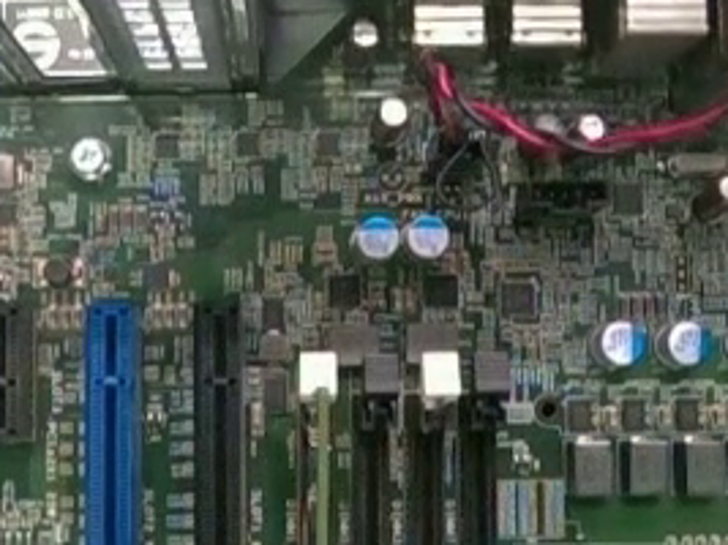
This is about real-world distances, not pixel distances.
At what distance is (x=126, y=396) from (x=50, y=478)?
0.023m

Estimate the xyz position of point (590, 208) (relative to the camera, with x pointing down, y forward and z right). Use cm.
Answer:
(-1.2, 20.7, 4.2)

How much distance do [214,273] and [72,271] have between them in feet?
0.092

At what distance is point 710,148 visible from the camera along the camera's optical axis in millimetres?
219

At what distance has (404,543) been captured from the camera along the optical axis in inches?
8.05

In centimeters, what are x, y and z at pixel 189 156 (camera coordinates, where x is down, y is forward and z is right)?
(-2.3, 21.2, -3.5)

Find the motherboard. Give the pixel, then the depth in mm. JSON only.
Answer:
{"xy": [20, 205], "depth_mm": 208}

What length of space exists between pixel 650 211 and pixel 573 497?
5.8cm

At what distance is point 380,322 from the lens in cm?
21.0

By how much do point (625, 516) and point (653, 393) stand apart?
0.95 inches

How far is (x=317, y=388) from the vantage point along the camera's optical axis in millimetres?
190

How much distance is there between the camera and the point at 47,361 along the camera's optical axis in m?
0.205

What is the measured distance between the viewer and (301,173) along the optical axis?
0.213 meters

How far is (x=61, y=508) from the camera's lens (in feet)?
0.662

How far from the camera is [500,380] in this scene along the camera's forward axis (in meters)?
0.191
